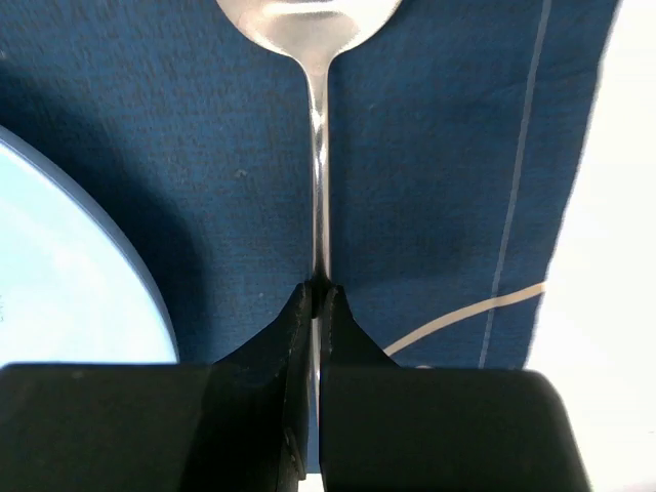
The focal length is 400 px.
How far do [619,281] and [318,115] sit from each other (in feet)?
0.441

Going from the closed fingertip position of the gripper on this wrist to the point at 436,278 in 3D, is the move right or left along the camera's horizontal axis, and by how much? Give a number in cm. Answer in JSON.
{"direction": "right", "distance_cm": 4.3}

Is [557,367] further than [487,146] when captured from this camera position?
Yes

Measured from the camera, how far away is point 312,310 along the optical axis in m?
0.116

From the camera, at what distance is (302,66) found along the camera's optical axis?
11.2cm

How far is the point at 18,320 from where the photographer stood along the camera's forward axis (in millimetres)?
159

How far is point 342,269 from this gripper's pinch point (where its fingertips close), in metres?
0.012

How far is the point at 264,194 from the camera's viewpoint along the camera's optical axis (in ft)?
0.443

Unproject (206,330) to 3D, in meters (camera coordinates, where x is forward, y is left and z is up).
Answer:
(0.165, 0.054, -0.036)

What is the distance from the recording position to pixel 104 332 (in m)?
0.160

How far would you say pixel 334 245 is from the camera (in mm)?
145

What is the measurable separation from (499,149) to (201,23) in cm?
9.6

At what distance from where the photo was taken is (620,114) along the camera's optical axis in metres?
0.125

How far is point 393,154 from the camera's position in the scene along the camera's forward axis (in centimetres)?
12.9

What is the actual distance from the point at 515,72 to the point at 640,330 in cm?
13.0

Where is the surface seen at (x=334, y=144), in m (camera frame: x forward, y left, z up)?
(0.127, 0.001, 0.031)

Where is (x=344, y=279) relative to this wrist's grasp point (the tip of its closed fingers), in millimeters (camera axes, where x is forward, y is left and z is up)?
(3, -9, 5)

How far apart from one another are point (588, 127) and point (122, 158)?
0.149m

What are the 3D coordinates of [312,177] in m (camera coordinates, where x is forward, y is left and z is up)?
(0.132, 0.008, 0.021)

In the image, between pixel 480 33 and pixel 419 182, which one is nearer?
pixel 480 33

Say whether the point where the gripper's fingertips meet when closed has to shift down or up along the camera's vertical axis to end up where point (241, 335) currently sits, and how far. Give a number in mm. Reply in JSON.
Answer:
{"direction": "down", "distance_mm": 19}

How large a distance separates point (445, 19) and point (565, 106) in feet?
0.151

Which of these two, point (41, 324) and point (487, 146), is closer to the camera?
point (487, 146)

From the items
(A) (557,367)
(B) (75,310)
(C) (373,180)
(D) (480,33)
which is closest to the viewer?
(D) (480,33)

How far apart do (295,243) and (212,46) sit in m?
0.067

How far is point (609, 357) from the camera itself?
0.587 ft

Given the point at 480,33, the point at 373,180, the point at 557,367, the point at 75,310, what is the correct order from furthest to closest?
the point at 557,367
the point at 75,310
the point at 373,180
the point at 480,33
